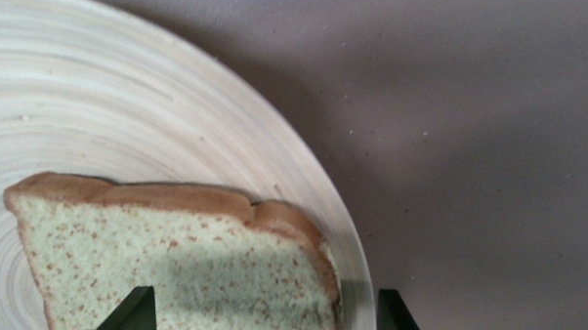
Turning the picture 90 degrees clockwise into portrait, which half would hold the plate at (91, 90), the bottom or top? top
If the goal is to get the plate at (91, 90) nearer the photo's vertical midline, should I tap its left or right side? left
